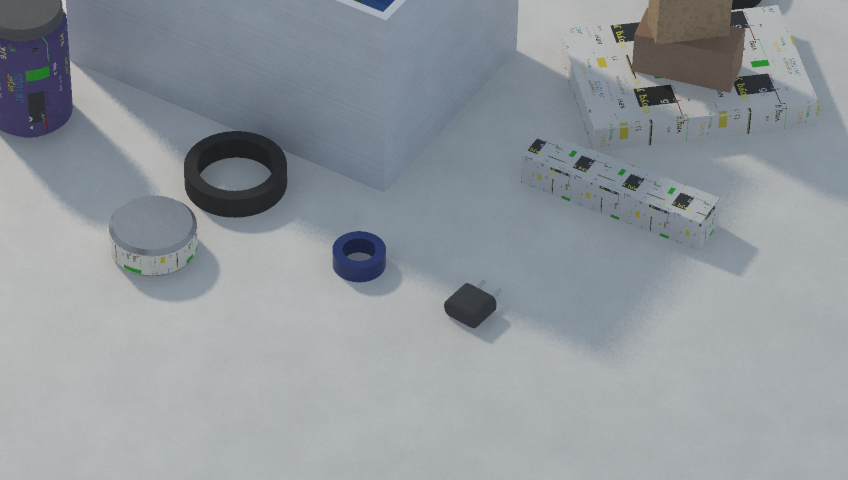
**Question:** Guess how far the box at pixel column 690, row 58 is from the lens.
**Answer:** 11.8 feet.

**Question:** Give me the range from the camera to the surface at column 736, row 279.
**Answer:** 11.3 feet.

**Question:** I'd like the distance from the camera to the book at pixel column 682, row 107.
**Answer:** 11.8 feet.

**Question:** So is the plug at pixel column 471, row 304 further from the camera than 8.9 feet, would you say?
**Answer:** Yes.

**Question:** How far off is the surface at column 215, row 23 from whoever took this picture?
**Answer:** 11.5 feet.

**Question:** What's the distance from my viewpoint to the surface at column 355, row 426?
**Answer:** 10.8 feet.

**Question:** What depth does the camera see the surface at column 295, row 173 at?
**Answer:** 11.6 feet.

